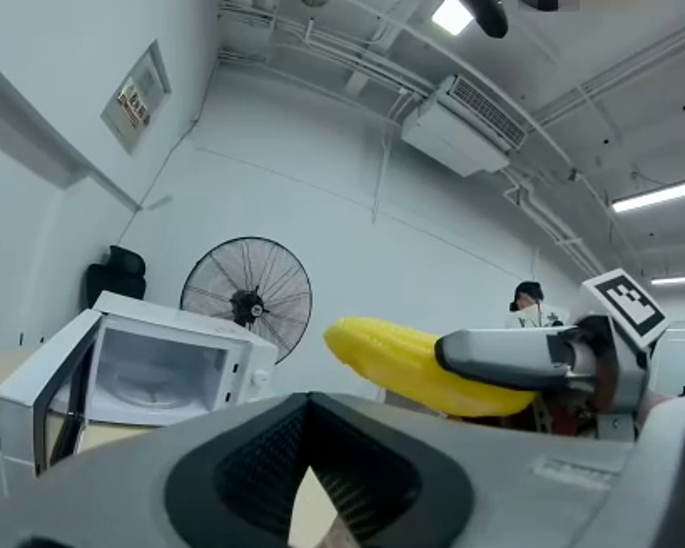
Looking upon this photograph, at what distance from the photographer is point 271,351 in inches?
24.12

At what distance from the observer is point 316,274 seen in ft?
6.582

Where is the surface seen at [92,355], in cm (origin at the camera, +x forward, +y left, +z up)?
(31.3, 44.7, -15.3)

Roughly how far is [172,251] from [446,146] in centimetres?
253.3

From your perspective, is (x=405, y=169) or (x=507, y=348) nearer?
(x=507, y=348)

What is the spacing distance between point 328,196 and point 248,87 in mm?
1256

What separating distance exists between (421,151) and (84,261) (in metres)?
2.885

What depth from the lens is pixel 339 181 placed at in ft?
7.033

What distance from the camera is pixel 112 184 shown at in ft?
3.312

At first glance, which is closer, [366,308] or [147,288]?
[147,288]

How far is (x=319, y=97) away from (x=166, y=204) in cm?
169.7

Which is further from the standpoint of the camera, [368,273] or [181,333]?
[368,273]

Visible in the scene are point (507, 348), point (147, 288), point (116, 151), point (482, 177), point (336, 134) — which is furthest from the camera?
point (482, 177)

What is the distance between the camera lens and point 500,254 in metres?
2.932

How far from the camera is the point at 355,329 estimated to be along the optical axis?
180mm

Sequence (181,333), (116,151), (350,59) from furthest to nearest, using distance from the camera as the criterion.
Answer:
(350,59), (116,151), (181,333)

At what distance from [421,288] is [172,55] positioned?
8.786ft

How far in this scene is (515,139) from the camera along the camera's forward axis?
73.99 inches

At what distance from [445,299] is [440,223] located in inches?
30.83

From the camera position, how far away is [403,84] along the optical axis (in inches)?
73.60

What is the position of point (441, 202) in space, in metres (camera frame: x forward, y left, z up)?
(2.587, -1.060, 0.742)

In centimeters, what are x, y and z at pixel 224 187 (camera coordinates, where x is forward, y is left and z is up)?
(175.8, 90.1, 67.9)

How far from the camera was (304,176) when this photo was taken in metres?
2.021
